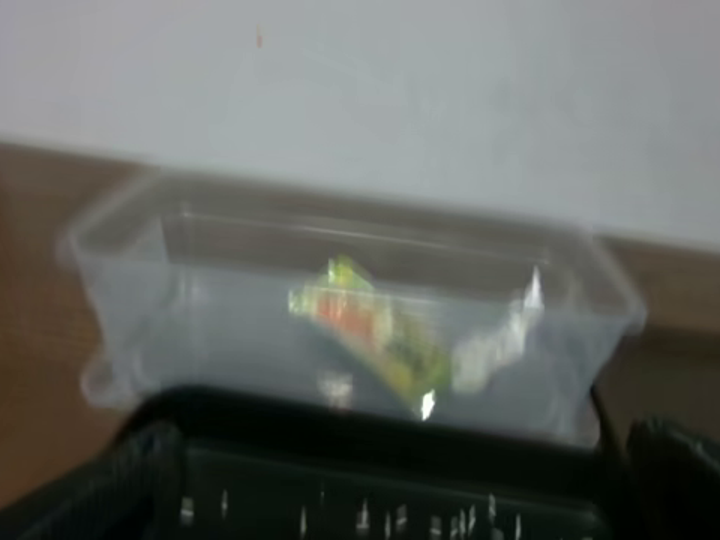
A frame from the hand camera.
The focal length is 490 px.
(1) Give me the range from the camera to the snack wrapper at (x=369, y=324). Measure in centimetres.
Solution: 29.0
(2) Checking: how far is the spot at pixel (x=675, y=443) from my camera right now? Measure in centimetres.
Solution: 7.3
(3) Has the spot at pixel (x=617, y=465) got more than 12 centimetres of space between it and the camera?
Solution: yes
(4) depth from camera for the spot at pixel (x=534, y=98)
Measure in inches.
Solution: 20.9
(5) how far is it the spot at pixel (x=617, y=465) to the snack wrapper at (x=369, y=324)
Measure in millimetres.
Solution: 156
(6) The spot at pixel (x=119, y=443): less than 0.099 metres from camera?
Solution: no
